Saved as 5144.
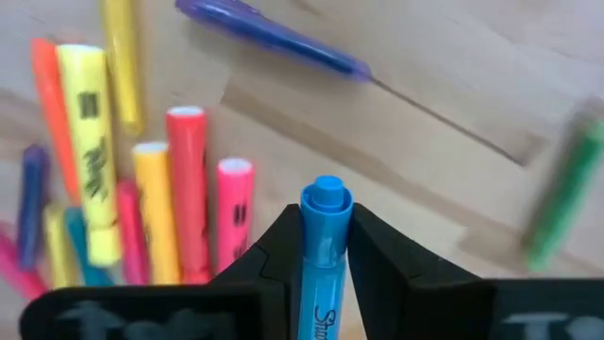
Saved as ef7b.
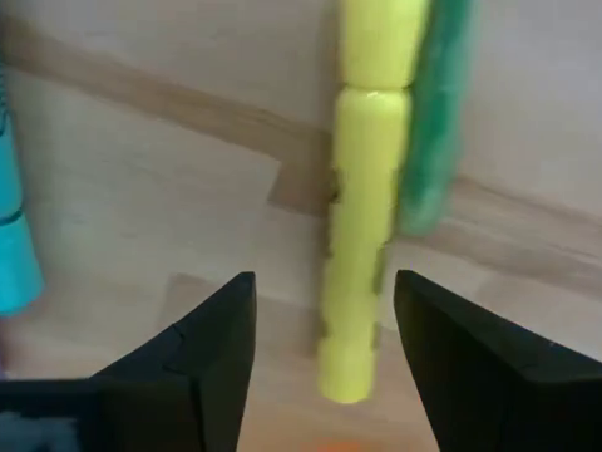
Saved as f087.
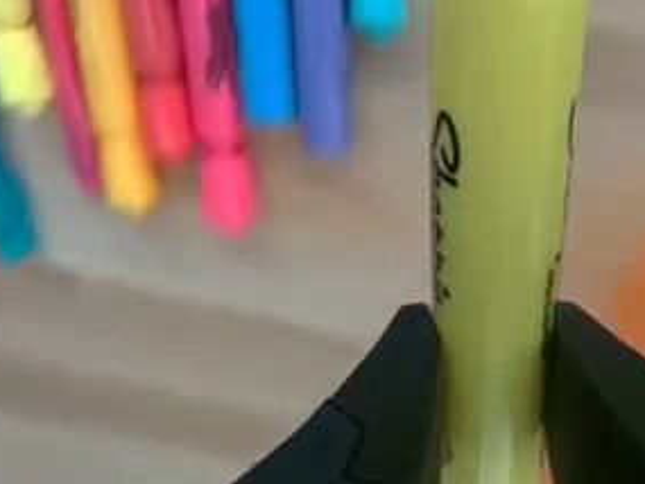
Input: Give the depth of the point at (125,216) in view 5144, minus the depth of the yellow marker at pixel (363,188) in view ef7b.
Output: 7.9 centimetres
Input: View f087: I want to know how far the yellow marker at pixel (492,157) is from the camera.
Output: 8.1 centimetres
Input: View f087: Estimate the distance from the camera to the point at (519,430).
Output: 9.6 centimetres
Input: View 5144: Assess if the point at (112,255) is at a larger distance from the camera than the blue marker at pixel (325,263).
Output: yes
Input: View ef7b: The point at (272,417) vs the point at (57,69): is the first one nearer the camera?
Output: no
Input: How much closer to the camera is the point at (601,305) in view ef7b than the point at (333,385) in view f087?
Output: 15.9 centimetres
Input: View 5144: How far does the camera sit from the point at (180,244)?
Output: 17.9 centimetres
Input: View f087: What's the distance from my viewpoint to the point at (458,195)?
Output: 8.5 centimetres
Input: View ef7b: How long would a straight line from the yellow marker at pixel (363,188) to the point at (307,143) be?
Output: 2.2 centimetres
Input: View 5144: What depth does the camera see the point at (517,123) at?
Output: 15.1 centimetres
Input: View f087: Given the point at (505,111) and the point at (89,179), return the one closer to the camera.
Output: the point at (505,111)
